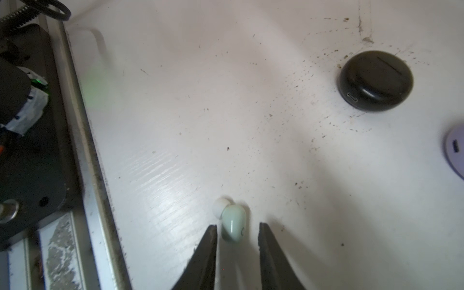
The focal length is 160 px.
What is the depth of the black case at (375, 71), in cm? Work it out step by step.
Actual size ≈ 4.7 cm
Opposite edges: (375, 50), (375, 111)
Size in the image = 111 - 50 = 61 px
Distance from the camera = focal length * actual size / size in the image = 160 * 4.7 / 61 = 12.3 cm
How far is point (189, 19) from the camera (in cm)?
18.3
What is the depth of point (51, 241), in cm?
10.7
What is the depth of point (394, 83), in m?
0.119
